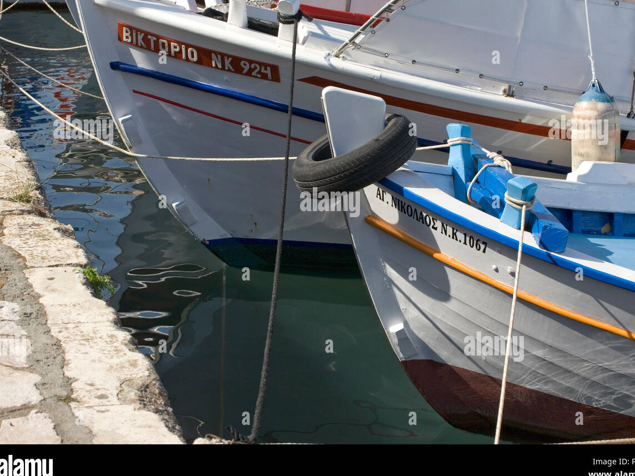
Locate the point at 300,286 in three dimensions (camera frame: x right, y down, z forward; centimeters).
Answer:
(-15, 42, 614)

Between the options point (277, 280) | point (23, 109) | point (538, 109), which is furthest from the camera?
point (23, 109)

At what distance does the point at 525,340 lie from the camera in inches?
154

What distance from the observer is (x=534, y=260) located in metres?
3.67

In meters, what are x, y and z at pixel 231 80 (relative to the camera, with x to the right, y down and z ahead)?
(-0.67, -1.23, 5.56)

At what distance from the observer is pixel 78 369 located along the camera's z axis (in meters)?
3.19

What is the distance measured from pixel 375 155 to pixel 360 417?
168cm

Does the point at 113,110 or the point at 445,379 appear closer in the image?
the point at 445,379

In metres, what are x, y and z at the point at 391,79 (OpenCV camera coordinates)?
(0.54, -1.16, 5.20)

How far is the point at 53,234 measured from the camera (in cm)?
465

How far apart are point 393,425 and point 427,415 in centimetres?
30

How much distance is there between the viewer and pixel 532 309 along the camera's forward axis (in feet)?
12.4

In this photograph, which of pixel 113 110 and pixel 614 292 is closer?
pixel 614 292

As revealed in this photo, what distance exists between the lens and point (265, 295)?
5.97 m

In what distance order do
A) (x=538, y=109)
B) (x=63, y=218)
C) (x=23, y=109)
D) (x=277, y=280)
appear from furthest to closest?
(x=23, y=109) → (x=63, y=218) → (x=538, y=109) → (x=277, y=280)

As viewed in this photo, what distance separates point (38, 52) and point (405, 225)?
544 inches

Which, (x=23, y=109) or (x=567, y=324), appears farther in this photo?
(x=23, y=109)

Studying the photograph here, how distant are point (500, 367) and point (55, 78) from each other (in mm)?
11180

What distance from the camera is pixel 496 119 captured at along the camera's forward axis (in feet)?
17.5

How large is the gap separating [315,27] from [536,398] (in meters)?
3.56

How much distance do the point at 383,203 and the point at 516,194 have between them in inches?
31.6

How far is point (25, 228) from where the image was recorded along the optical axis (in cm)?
468

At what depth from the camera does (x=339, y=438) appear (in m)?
4.22
